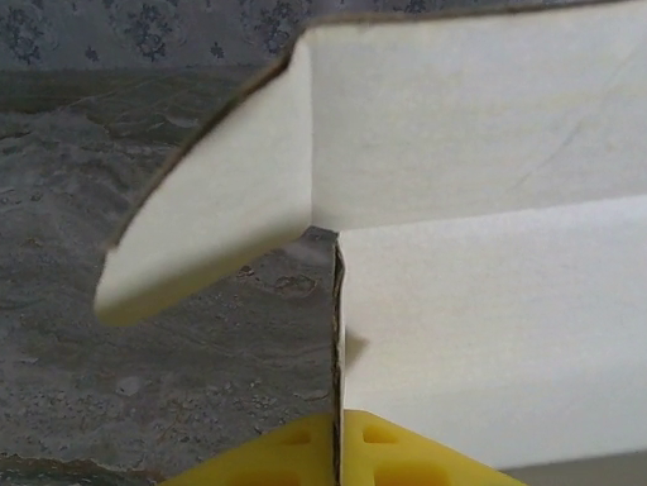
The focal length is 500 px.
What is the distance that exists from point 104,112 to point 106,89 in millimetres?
43

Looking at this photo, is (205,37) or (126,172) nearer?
(126,172)

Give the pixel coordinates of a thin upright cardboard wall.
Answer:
(339, 332)

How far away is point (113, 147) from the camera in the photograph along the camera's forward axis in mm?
369

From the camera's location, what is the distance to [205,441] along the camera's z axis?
0.663 ft

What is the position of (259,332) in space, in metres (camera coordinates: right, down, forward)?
(-0.031, 0.044, 0.243)

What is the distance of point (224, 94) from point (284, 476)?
40.1 cm

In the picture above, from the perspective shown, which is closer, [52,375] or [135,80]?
[52,375]

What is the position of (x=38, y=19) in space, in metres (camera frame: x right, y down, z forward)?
(-0.252, -0.197, 0.441)

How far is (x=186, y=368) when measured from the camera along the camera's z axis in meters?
0.228

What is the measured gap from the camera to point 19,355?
0.768ft

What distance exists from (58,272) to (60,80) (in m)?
0.261

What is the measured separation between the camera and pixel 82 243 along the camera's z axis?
292 mm

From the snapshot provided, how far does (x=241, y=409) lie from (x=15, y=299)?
0.143 metres

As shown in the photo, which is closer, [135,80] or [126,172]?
[126,172]

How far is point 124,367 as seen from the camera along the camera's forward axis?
0.228 m

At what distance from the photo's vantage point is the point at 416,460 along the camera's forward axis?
71mm

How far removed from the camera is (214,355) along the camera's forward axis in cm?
23.3
